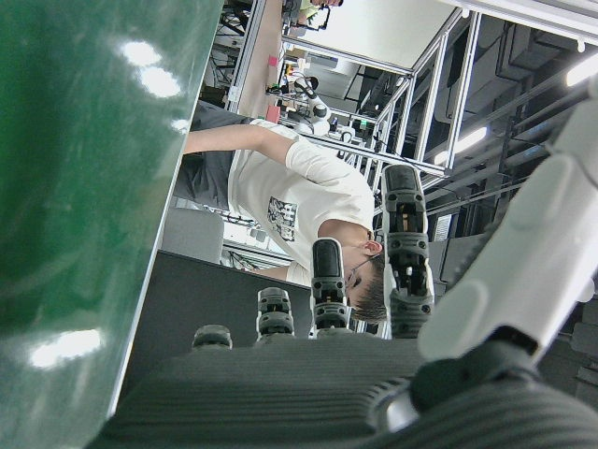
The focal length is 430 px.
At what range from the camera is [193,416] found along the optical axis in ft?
0.285

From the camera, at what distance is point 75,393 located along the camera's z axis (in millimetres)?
160

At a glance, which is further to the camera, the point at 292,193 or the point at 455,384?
the point at 292,193

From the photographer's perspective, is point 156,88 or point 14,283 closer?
point 14,283

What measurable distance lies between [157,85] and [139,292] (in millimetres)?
100

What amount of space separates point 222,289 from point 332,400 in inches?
19.02

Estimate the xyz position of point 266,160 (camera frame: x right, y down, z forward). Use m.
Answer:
(-0.113, -0.226, 1.456)

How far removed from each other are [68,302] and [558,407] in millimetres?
133

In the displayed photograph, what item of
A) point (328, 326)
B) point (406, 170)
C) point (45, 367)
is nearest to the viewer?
point (45, 367)

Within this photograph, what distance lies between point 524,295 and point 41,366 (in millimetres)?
132

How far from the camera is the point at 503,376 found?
0.072m

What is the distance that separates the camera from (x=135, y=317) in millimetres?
215

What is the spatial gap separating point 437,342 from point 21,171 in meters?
0.098

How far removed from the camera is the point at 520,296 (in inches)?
3.06

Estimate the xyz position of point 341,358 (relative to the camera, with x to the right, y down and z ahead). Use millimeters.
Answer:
(10, 33, 108)

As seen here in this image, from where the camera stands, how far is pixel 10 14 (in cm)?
8.4

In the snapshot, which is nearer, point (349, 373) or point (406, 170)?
point (349, 373)

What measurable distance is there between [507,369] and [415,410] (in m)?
0.020

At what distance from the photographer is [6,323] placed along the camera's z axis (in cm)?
10.6

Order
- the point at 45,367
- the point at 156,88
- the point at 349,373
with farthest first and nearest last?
the point at 156,88 → the point at 45,367 → the point at 349,373

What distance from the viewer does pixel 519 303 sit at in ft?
0.255

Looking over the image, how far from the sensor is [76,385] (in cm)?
15.9

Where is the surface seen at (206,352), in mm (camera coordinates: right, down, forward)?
(-24, 32, 111)
